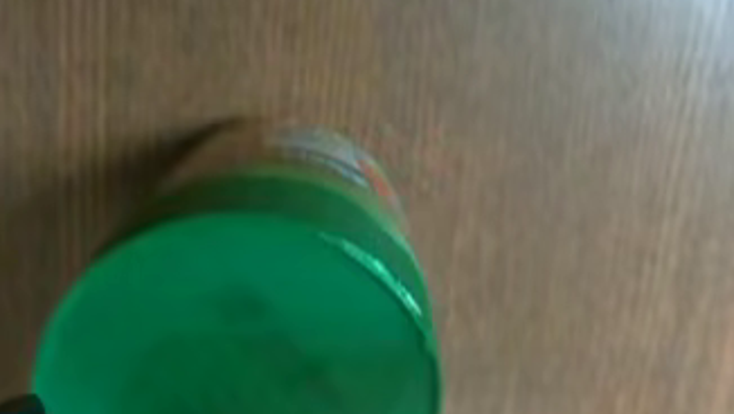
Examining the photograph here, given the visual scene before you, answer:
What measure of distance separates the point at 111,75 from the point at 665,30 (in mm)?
144

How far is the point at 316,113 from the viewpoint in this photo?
19.2 centimetres

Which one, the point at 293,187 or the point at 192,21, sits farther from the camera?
the point at 192,21

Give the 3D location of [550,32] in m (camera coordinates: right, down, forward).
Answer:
(0.049, -0.046, 0.187)

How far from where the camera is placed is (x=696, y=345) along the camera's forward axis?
0.217 m

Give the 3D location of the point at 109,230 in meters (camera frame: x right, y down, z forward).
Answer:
(-0.067, 0.006, 0.200)

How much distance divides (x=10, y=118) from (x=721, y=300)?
0.666 feet

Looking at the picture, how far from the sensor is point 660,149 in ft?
0.648

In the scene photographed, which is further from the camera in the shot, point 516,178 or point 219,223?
point 516,178

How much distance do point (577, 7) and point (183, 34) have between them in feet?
0.331

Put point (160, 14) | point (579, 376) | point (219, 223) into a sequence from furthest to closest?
point (579, 376) → point (160, 14) → point (219, 223)

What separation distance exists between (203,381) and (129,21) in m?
0.102

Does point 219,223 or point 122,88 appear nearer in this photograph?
point 219,223

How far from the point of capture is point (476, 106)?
0.631 ft

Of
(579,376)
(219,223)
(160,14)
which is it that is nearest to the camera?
(219,223)

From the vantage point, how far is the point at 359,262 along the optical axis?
116mm

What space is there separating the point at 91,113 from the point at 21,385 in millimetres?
79

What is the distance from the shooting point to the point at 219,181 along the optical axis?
12.7 cm

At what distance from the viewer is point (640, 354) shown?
0.217 m

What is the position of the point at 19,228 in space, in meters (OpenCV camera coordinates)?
(-0.089, 0.005, 0.199)

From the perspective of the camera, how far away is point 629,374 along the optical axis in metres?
0.218

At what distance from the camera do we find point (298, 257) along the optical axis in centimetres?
11.5

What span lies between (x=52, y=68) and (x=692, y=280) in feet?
0.604
